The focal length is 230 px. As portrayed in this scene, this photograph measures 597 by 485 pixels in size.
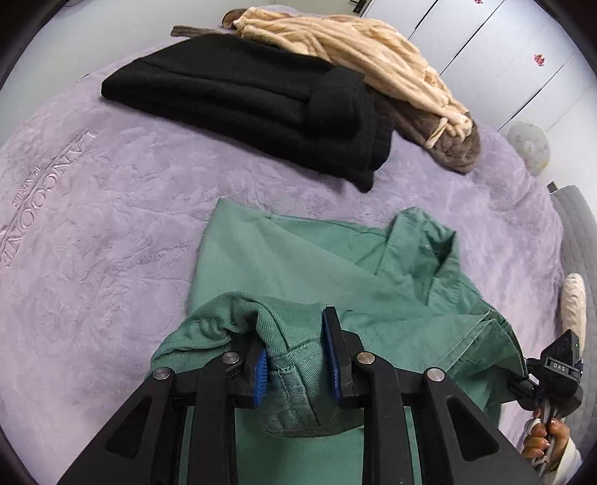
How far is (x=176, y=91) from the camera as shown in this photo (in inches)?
7.78

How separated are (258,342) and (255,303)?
0.74 inches

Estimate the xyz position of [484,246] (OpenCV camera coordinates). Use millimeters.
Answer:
(436, -19, 419)

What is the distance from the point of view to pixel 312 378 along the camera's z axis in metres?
0.085

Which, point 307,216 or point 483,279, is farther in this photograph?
point 483,279

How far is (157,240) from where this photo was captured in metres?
0.171

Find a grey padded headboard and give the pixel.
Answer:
(578,239)

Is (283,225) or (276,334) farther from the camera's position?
(283,225)

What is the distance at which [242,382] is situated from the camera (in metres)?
0.071

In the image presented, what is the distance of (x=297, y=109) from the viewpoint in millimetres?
231

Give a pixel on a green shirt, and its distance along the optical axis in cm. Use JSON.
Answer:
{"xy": [299, 269], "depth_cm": 19.6}

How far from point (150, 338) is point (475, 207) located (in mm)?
698

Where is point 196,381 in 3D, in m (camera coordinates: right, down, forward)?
(-0.037, 0.046, 0.069)

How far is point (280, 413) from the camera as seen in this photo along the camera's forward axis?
83 mm

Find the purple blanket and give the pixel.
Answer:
(97, 224)

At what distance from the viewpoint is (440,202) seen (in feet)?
1.263

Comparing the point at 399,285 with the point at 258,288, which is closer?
the point at 258,288

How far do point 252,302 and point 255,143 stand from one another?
0.683 ft

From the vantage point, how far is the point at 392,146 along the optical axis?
389 mm

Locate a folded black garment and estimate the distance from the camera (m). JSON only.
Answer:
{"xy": [254, 97], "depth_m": 0.215}

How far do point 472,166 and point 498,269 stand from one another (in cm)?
29.2

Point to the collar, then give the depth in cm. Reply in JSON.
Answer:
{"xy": [422, 239], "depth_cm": 28.1}
